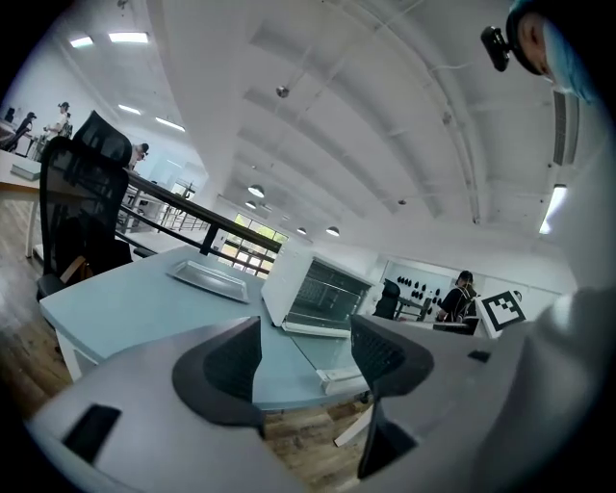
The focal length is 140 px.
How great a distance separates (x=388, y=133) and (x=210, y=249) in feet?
11.16

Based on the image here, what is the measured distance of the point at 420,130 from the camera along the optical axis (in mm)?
1772

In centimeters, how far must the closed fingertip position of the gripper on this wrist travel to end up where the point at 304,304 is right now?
65.8

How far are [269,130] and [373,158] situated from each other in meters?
2.78

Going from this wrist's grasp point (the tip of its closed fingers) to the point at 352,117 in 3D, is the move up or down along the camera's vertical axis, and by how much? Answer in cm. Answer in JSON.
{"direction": "up", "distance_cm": 256.6}

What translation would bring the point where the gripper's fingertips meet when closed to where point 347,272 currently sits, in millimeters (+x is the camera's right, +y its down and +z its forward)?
(134, 35, 378)

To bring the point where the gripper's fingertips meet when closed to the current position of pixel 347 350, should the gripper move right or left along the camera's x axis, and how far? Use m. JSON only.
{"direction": "right", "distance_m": 0.139}

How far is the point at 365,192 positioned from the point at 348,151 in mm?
1529

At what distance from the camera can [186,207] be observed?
769 millimetres

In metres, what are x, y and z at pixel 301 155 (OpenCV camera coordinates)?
(-0.141, -2.644, 3.788)

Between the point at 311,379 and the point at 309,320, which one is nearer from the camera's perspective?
the point at 311,379

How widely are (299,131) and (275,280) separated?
373.6cm

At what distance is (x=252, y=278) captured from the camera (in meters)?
0.82

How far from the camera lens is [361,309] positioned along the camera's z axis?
56.1cm

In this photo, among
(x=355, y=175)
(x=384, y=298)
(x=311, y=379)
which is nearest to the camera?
(x=311, y=379)

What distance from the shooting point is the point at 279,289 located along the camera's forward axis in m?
0.47

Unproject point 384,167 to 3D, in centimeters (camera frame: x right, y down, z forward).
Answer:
(191.3, -197.9, 307.8)

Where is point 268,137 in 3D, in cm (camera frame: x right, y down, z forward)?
(-106.7, -305.5, 341.0)

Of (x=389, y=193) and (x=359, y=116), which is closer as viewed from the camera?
(x=359, y=116)

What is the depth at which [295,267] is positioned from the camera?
0.44 metres

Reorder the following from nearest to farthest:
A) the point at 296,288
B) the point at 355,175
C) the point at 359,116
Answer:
the point at 296,288
the point at 359,116
the point at 355,175

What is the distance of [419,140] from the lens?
196.9 centimetres

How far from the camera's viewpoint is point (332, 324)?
1.915 ft

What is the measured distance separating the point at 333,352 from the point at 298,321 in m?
0.16

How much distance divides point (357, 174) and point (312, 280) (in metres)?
4.00

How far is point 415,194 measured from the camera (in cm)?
328.1

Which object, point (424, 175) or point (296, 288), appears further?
point (424, 175)
